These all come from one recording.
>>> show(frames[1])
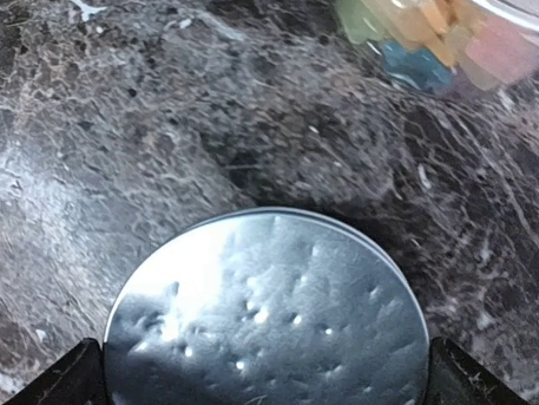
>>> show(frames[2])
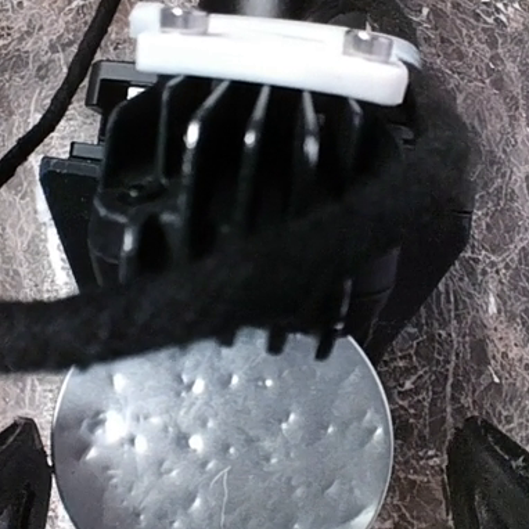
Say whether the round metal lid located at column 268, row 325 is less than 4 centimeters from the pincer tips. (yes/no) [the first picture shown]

yes

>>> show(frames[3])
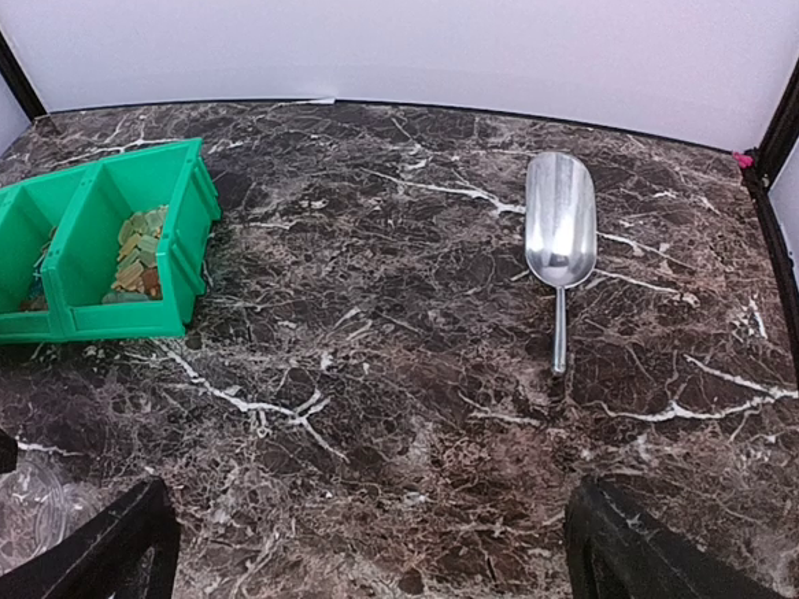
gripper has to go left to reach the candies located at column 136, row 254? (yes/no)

yes

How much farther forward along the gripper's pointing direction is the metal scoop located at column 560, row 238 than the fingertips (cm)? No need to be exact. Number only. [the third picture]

25

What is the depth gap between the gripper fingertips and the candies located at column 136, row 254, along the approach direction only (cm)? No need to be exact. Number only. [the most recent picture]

33

